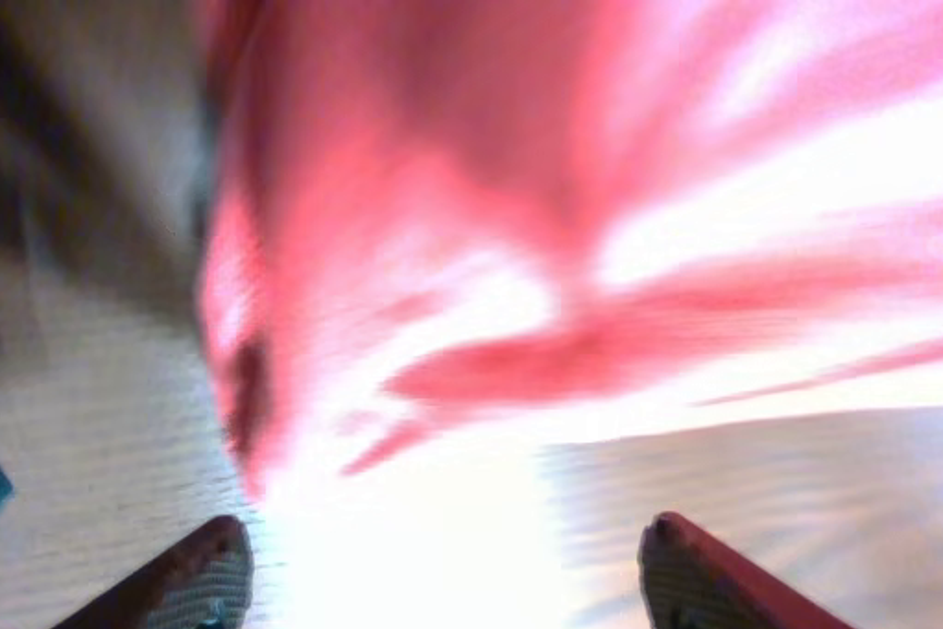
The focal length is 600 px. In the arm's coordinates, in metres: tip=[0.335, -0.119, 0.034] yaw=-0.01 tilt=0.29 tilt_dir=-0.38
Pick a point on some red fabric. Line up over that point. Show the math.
Red fabric: at (604, 218)
Where the gripper would land: (396, 404)
Error right in the image ≈ 0.042 m
Error up in the image ≈ 0.037 m
Image right, in the arm's axes = (cos(yaw), sin(yaw)) = (cos(-0.01), sin(-0.01)) = (1.000, -0.010)
Image up, in the arm's axes = (-sin(yaw), cos(yaw)) = (0.010, 1.000)
Move = error right * image right + error up * image up = 0.042 * (1.000, -0.010) + 0.037 * (0.010, 1.000) = (0.042, 0.037) m
New position = tip + move = (0.335, -0.119) + (0.042, 0.037) = (0.377, -0.082) m
Distance to move = sqrt(0.042^2 + 0.037^2) = 0.056 m
Lined up already (within 0.02 m)? 0.056 >= 0.02, so no
